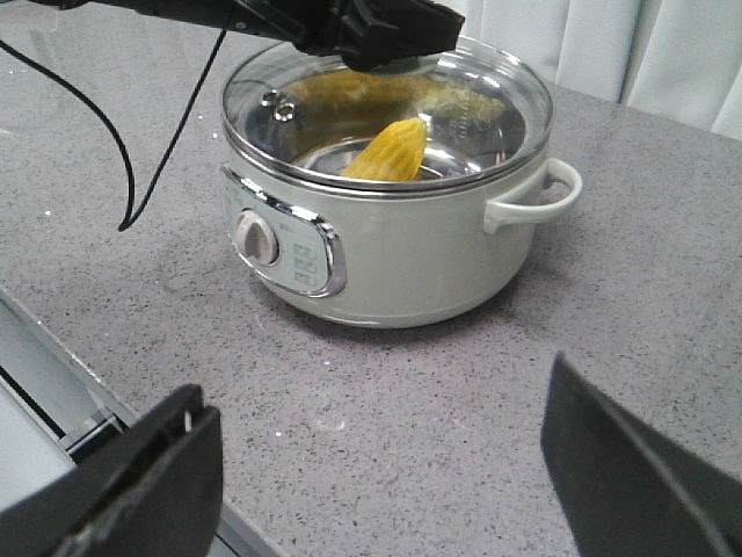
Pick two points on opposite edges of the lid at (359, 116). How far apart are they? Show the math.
Real size ≈ 22.7 cm
Opposite edges: (224, 121), (552, 111)
Apparent size = √((552 - 224)² + (121 - 111)²) = 328 px
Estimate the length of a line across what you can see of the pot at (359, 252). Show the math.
Real size ≈ 23.6 cm
Opposite edges: (224, 190), (579, 176)
Apparent size = √((579 - 224)² + (190 - 176)²) = 355 px
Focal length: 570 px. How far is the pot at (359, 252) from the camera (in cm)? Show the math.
Distance = focal length × real size / apparent size = 570 × 23.6 / 355 = 37.9 cm
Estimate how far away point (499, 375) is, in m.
0.403
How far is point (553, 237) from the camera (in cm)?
51.7
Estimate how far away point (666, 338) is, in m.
0.429
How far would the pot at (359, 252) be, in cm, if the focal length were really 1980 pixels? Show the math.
Distance = focal length × real size / apparent size = 1980 × 23.6 / 355 = 131.6 cm
